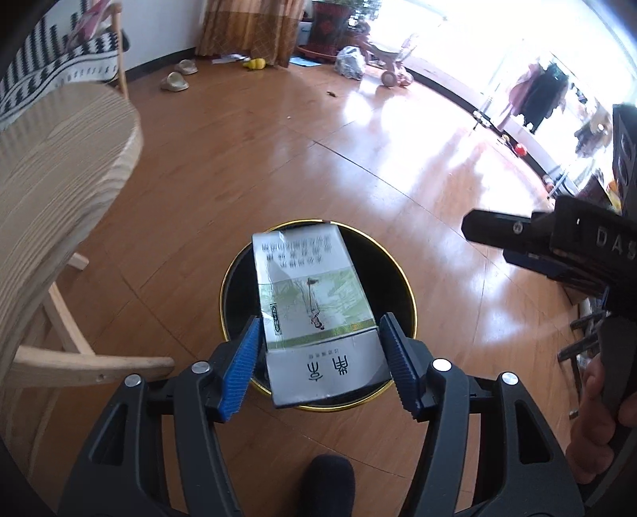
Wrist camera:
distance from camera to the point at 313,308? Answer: 4.8 in
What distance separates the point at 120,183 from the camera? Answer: 3.4 in
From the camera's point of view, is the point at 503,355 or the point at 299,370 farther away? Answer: The point at 503,355
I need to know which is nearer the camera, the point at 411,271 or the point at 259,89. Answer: The point at 411,271
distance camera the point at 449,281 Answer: 27.7 in
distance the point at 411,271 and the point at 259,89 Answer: 47.4 in
